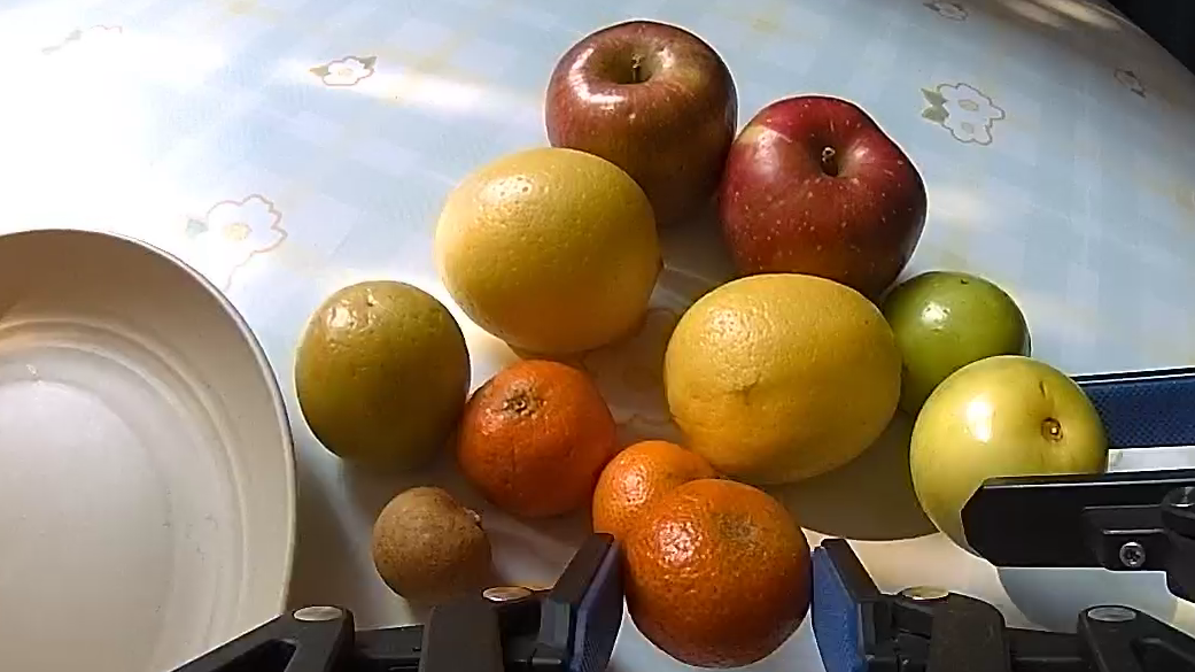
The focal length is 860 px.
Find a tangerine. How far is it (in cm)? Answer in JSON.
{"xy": [648, 469], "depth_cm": 19.6}
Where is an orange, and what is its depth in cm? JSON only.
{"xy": [533, 448], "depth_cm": 19.5}
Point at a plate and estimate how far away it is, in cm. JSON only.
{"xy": [54, 454], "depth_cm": 18.5}
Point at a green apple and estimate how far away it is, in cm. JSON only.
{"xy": [1005, 417], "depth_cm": 17.6}
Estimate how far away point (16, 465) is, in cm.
17.9
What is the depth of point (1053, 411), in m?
0.18
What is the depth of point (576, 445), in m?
0.20
